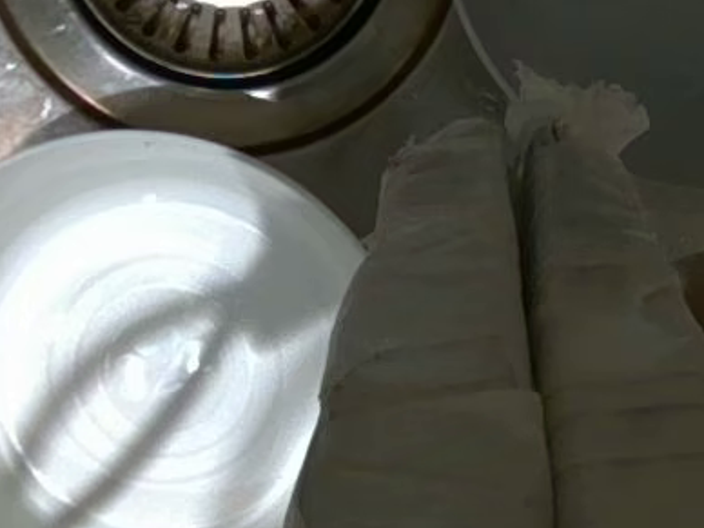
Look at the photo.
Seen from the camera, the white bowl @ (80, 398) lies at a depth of 0.301 m.
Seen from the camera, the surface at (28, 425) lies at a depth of 0.299 m.
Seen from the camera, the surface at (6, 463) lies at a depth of 0.296 m.
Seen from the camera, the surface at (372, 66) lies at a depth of 0.293 m.
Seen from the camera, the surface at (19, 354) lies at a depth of 0.296 m.
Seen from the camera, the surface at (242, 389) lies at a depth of 0.302 m.
